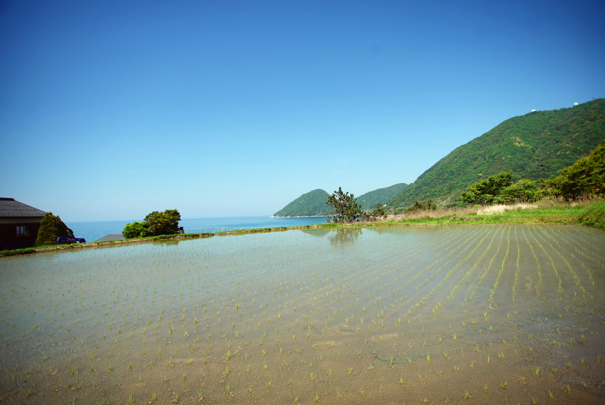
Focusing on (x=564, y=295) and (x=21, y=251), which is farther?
(x=21, y=251)

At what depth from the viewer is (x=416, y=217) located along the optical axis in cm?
3022

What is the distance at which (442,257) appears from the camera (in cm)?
1110

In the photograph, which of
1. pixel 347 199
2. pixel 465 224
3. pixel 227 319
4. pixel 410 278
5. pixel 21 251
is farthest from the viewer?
pixel 347 199

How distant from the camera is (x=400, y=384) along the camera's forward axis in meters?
3.31

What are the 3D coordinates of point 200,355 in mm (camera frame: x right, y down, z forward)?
(-1668, 2492, 4242)

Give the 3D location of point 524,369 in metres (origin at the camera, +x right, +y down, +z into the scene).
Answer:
(2.97, 2.23, 3.48)

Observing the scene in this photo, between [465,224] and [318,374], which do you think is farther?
[465,224]

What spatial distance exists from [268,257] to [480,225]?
64.9 ft

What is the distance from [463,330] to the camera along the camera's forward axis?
4668 millimetres

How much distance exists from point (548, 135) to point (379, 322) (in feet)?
316

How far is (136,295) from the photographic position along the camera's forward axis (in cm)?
769

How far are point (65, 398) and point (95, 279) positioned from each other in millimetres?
7765

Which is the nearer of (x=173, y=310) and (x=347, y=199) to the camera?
(x=173, y=310)

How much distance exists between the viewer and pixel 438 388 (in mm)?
3217

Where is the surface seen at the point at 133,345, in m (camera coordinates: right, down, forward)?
(-3.05, 2.58, 4.70)

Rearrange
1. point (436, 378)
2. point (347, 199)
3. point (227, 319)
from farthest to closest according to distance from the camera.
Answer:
point (347, 199)
point (227, 319)
point (436, 378)

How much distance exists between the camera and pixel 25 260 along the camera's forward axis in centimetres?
1388

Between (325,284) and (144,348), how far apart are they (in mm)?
4942

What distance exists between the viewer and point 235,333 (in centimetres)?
502

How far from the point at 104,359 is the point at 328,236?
61.2 ft

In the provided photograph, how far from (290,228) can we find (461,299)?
25203mm

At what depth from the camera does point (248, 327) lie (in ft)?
17.3
